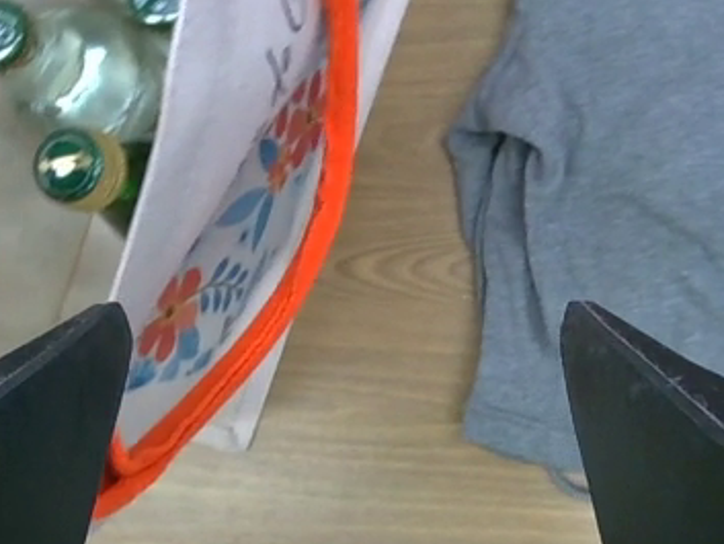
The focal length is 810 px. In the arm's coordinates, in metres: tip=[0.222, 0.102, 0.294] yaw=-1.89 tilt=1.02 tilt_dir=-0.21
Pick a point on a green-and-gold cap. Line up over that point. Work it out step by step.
Green-and-gold cap: at (83, 171)
Going straight down, the gripper lands at: (454, 325)
Offset right in the picture ~ -0.106 m
Offset up in the picture ~ 0.051 m
Picture right, in the arm's axes = (cos(yaw), sin(yaw)) = (cos(-1.89), sin(-1.89)) = (-0.314, -0.949)
Picture up, in the arm's axes = (-sin(yaw), cos(yaw)) = (0.949, -0.314)
Move = offset right * picture right + offset up * picture up = -0.106 * (-0.314, -0.949) + 0.051 * (0.949, -0.314) = (0.082, 0.085) m
New position = tip + move = (0.222, 0.102) + (0.082, 0.085) = (0.304, 0.187) m
Length of the move = sqrt(0.082**2 + 0.085**2) = 0.118 m
Lined up already (within 0.02 m)? 0.118 >= 0.02, so no
